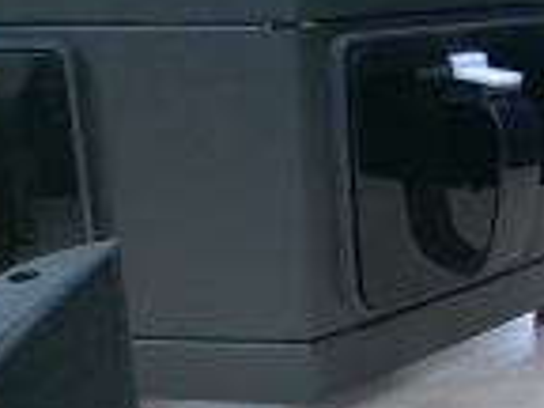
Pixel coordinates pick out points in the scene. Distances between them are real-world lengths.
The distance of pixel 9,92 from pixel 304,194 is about 7 cm.
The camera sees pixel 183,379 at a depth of 21 cm.
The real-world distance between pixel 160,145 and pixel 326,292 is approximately 5 cm.
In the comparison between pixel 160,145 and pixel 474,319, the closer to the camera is pixel 160,145.
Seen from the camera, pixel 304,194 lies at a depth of 18 cm.
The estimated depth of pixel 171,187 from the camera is 19 cm.
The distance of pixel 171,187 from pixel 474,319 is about 9 cm.
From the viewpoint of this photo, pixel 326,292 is 19 cm away.
